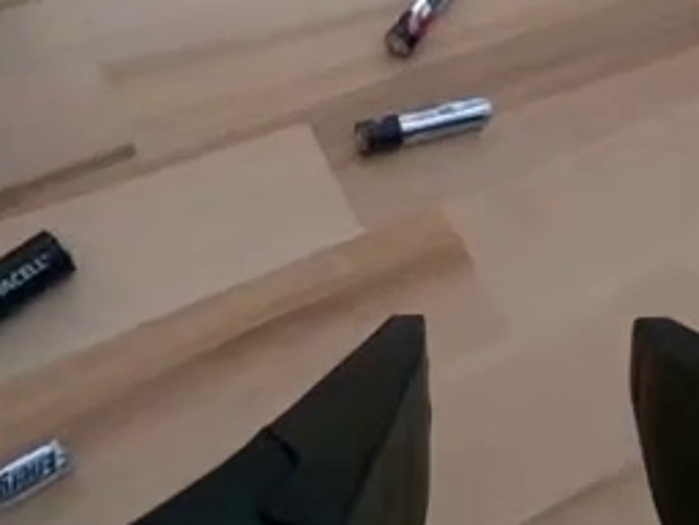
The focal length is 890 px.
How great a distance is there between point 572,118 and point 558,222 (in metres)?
0.039

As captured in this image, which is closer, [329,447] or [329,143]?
[329,447]

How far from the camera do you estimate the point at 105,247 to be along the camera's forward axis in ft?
0.844

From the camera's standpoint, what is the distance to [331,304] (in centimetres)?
25.7

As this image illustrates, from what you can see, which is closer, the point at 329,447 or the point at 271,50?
the point at 329,447

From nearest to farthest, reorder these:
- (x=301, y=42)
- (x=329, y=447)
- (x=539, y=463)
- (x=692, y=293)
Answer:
(x=329, y=447) → (x=539, y=463) → (x=692, y=293) → (x=301, y=42)

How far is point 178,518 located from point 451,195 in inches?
8.55

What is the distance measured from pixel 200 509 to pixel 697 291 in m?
0.236

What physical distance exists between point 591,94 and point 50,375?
0.188 meters

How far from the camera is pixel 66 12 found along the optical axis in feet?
0.932

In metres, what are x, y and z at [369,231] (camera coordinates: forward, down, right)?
(0.266, -0.010, 0.007)

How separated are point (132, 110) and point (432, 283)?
0.343 feet

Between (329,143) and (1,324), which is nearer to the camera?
(1,324)

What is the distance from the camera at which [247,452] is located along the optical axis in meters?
0.073

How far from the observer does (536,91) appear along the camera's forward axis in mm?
290

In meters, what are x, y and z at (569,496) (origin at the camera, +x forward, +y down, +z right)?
(0.242, 0.064, 0.061)

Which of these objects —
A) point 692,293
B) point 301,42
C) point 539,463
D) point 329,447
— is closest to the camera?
point 329,447

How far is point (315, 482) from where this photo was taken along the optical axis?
0.067 meters

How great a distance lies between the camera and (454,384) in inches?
9.89

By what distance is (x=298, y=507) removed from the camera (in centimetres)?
6.4

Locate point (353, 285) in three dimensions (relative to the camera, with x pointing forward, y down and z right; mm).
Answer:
(259, 6, 2)

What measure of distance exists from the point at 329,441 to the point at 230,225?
0.635 feet

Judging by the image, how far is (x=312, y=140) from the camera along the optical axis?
27.6 centimetres
